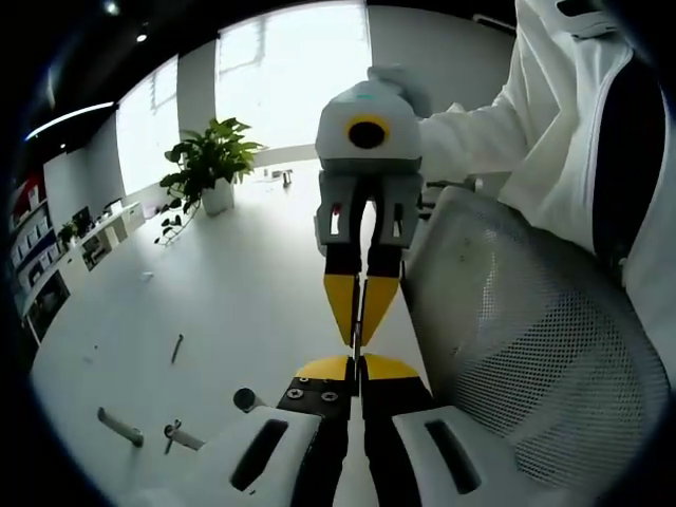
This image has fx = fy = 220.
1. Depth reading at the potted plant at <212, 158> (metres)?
0.610
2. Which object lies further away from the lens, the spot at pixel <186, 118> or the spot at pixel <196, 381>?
spot at pixel <186, 118>
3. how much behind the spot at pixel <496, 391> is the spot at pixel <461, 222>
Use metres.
0.104
